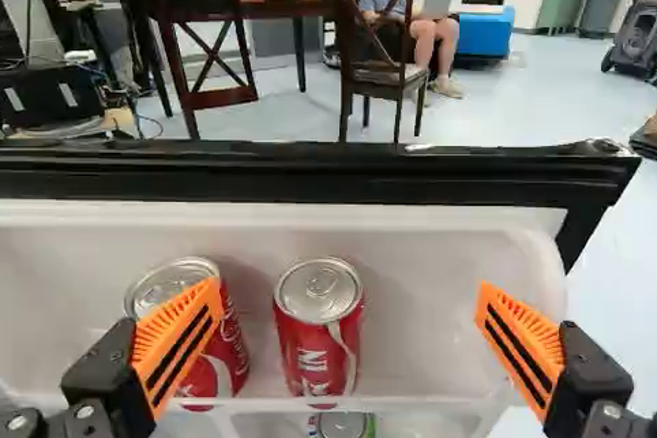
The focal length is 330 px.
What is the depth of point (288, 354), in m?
0.20
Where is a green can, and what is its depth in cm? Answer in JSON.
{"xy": [341, 437], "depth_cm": 29.3}
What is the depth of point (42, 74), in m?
1.11
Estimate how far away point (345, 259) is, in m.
0.22
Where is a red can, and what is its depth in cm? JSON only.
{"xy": [319, 294], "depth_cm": 19.4}
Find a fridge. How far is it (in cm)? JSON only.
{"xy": [34, 243], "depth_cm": 20.9}
